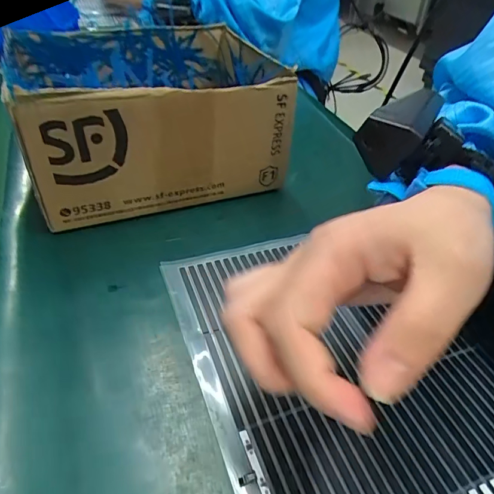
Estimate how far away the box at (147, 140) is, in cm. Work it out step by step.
Edge pixels: (0, 95), (296, 95)
True size: about 25.8 cm
Size in pixels = 296 - 0 = 296 px
Focal length: about 410 px
Distance from the camera = focal length * true size / size in pixels = 410 * 25.8 / 296 = 35.7 cm
